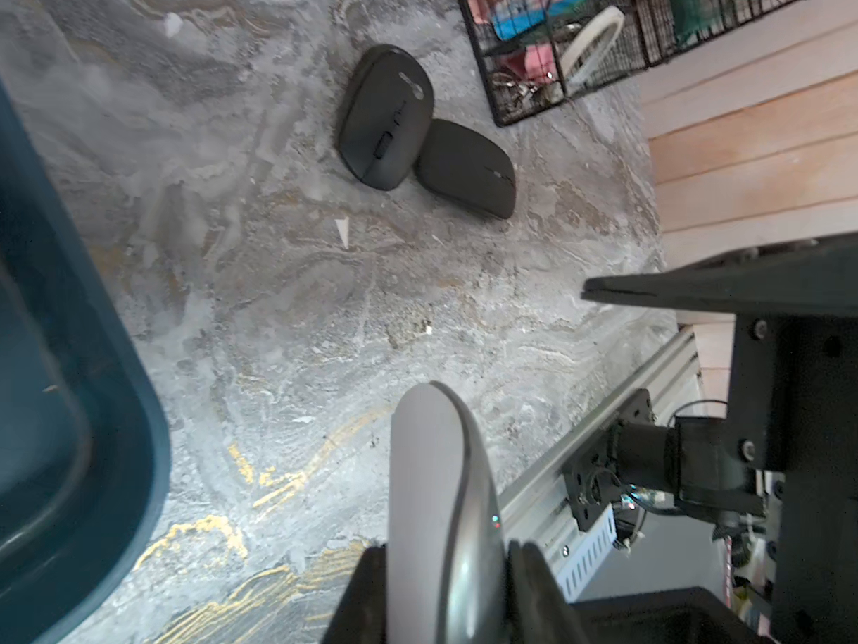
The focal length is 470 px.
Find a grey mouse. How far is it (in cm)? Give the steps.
Location: (388, 94)
Edge pixels: (360, 180), (408, 54)
Span in pixels = sqrt((408 - 360)^2 + (180 - 54)^2) = 135 px
Real span ≈ 8.6 cm
Depth = focal length * real span / span in pixels = 470 * 8.6 / 135 = 29.9 cm
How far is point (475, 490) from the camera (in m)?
0.078
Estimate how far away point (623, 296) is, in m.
0.127
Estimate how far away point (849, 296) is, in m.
0.114
